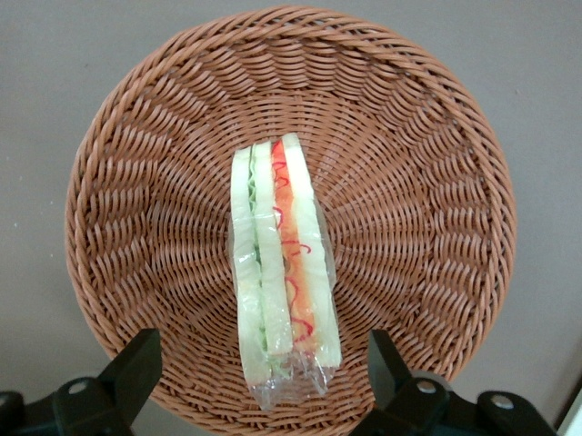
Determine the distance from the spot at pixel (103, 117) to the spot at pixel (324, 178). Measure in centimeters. 15.0 cm.
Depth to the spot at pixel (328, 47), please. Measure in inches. 8.4 in.
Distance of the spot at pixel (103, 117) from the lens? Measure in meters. 0.216 m.
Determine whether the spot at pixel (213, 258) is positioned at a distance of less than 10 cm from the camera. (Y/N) N.
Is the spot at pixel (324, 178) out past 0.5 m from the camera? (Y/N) N.
